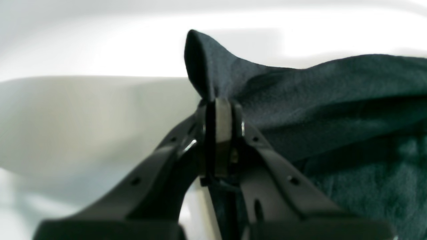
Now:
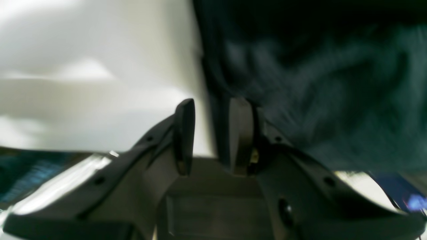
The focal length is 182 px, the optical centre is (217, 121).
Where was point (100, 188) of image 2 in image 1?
on the gripper
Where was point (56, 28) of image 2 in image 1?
[66, 143]
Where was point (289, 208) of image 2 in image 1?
on the gripper
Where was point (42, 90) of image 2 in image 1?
[33, 208]
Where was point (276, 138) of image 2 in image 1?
on the gripper
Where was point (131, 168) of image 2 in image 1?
on the gripper
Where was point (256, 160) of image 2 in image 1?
on the gripper
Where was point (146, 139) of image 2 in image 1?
on the gripper
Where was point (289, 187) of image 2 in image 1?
on the gripper
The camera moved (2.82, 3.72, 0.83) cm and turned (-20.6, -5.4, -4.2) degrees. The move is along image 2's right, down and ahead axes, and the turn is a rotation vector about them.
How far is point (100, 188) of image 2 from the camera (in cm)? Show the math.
Same point in image 1: it moves with the camera, so can't triangulate
Depth ≈ 5.7 cm
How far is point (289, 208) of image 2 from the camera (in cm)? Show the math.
Same point in image 1: it moves with the camera, so can't triangulate
Depth ≈ 7.1 cm
